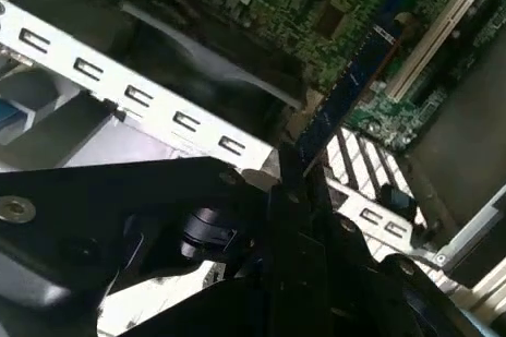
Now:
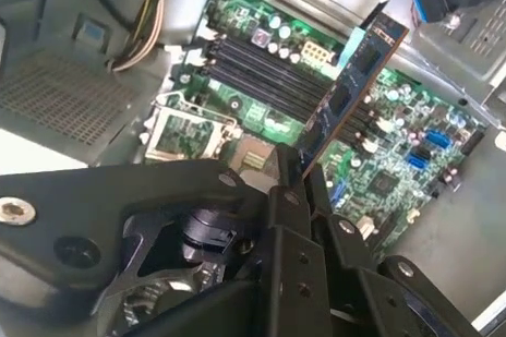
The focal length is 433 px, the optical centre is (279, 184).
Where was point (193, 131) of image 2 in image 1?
out of view
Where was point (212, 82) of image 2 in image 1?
out of view
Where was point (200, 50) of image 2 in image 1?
out of view
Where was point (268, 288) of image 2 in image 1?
on the gripper
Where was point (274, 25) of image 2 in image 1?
out of view
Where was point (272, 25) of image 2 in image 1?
out of view
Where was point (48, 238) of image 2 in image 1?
on the gripper
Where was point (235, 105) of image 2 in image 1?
out of view
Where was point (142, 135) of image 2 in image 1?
out of view
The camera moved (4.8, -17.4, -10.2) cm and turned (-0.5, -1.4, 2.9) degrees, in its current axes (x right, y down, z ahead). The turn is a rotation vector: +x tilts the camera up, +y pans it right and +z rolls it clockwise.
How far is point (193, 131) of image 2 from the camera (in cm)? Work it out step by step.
Same point in image 1: out of view, so can't triangulate
Depth ≈ 35.9 cm
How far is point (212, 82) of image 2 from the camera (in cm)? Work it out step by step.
Same point in image 1: out of view, so can't triangulate
Depth ≈ 33.8 cm
